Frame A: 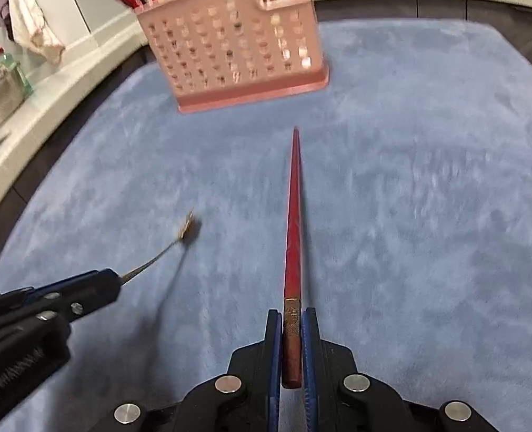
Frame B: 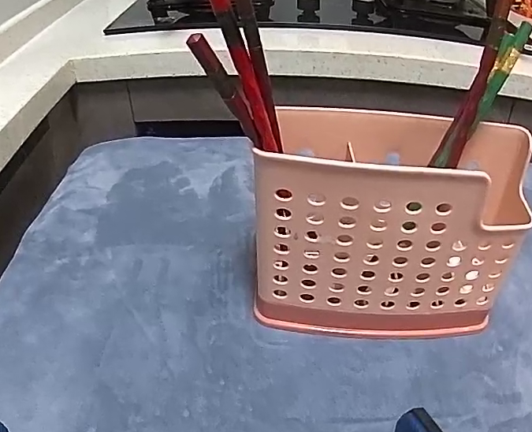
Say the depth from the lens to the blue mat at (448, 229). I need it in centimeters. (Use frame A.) 18.4
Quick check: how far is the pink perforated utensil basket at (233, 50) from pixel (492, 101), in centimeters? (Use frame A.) 26.8
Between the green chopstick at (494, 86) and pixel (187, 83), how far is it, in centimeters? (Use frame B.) 49.6
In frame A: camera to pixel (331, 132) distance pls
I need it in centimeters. 27.7
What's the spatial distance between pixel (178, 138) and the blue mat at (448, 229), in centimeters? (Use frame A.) 28.1
